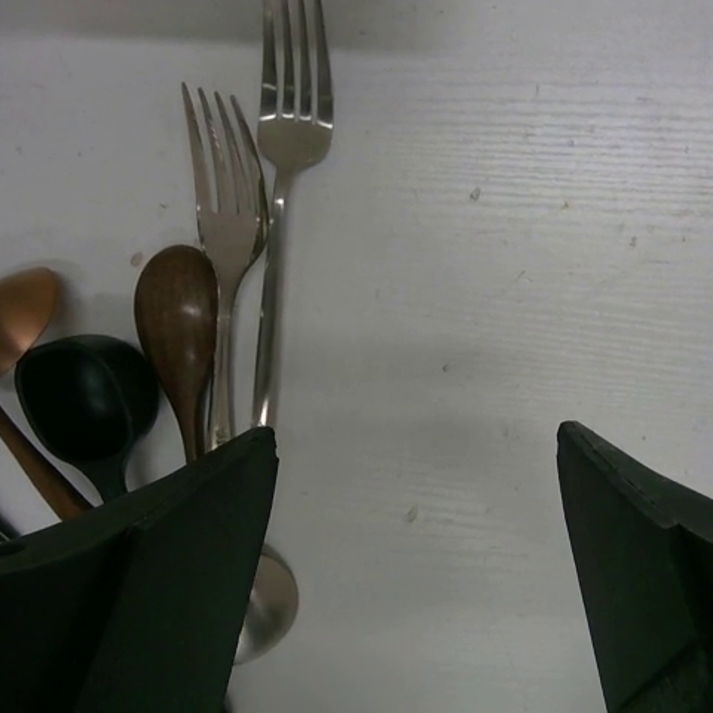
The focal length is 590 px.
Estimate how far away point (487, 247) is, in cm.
21.0
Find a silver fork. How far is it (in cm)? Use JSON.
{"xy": [296, 110], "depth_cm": 20.5}
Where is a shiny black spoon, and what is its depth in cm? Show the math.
Position in the image: (88, 392)
Opposite edges: (34, 348), (138, 439)
Span in the image = √((138 - 34)² + (439 - 348)²) = 138 px
True span ≈ 4.5 cm
Depth = focal length × true span / span in the image = 590 × 4.5 / 138 = 19.2 cm
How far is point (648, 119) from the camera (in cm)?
20.0
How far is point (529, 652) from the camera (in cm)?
23.3
